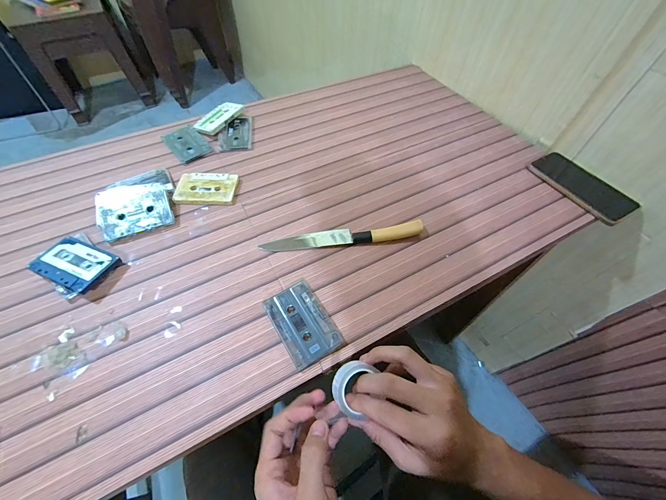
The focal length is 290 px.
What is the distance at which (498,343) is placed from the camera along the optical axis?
0.919 m

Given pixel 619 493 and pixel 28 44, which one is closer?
pixel 619 493

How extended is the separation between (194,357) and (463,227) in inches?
16.92

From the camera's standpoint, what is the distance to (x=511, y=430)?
93.5 centimetres

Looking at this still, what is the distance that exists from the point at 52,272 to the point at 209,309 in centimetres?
21.5

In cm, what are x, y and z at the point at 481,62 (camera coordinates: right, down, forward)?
(32.4, -40.8, 62.4)

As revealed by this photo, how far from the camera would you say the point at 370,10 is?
33.35 inches

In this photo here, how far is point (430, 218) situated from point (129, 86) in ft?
7.690

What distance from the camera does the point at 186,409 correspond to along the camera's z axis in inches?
12.42

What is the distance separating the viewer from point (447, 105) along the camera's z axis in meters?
0.660

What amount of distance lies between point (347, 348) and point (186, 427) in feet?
0.626

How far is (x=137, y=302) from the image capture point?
384mm

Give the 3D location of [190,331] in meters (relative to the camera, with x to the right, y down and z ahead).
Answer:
(-0.181, 0.103, 0.365)

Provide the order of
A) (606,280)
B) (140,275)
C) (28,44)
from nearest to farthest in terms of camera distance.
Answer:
(140,275)
(606,280)
(28,44)

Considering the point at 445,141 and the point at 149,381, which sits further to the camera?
the point at 445,141

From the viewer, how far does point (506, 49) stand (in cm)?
57.3

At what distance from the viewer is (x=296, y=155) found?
56.2 centimetres

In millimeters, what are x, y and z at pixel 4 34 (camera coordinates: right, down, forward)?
(-1776, -1165, 1550)

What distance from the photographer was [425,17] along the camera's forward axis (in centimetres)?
70.0

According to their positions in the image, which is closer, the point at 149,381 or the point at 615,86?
the point at 149,381

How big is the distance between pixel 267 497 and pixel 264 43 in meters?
2.066

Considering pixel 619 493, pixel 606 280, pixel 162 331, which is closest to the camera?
pixel 162 331

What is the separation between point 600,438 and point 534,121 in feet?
2.751
